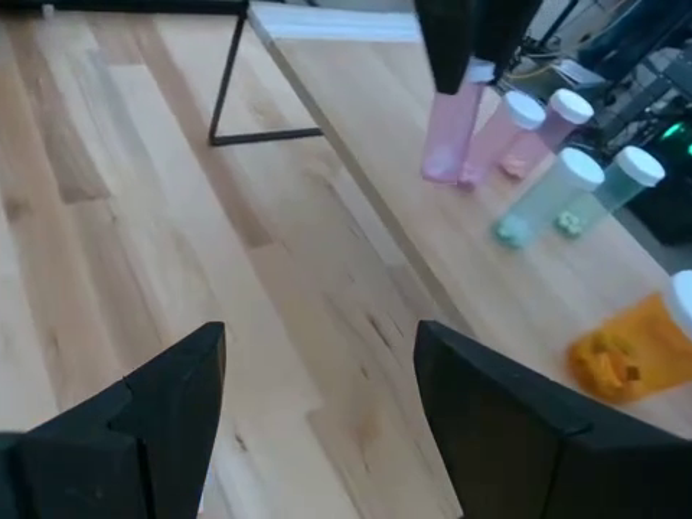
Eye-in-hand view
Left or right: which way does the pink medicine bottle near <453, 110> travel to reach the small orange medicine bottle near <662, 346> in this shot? Right.
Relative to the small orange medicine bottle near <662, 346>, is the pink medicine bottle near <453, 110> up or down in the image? Up.
